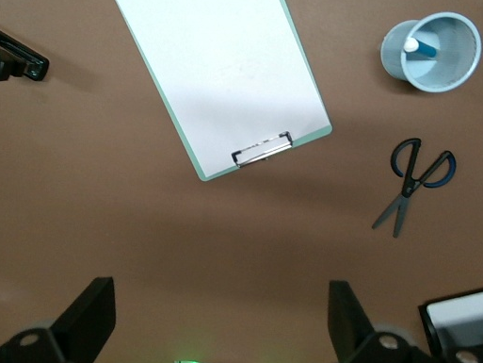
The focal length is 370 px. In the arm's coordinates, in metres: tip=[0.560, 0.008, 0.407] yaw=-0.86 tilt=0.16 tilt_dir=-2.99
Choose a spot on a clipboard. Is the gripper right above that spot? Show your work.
Clipboard: pixel (224, 57)
Spot straight below the gripper: (261, 129)
Error right in the image ~ -0.054 m
Error up in the image ~ 0.107 m
Image right, in the arm's axes = (cos(yaw), sin(yaw)) = (cos(-0.86), sin(-0.86)) = (0.652, -0.758)
Image up, in the arm's axes = (-sin(yaw), cos(yaw)) = (0.758, 0.652)
Move = error right * image right + error up * image up = -0.054 * (0.652, -0.758) + 0.107 * (0.758, 0.652) = (0.046, 0.111) m
New position = tip + move = (0.560, 0.008) + (0.046, 0.111) = (0.606, 0.119) m
Length of the move = sqrt(0.046**2 + 0.111**2) = 0.120 m
Lined up (within 0.02 m)? 0.120 >= 0.02, so no
